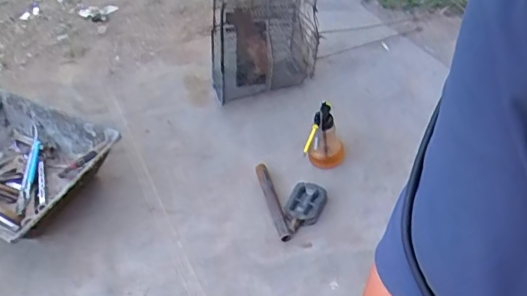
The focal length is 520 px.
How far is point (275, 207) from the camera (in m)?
1.045
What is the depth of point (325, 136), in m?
1.022
